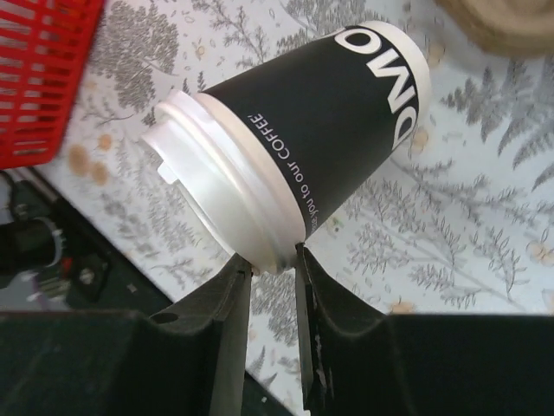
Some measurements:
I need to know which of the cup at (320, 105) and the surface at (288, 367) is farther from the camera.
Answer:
the surface at (288, 367)
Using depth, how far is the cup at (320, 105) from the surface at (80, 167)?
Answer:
38.5 cm
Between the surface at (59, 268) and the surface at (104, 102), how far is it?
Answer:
23.1 cm
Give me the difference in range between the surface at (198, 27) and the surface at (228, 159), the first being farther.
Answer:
20.4 cm
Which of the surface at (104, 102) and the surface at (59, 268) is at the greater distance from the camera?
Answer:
the surface at (59, 268)
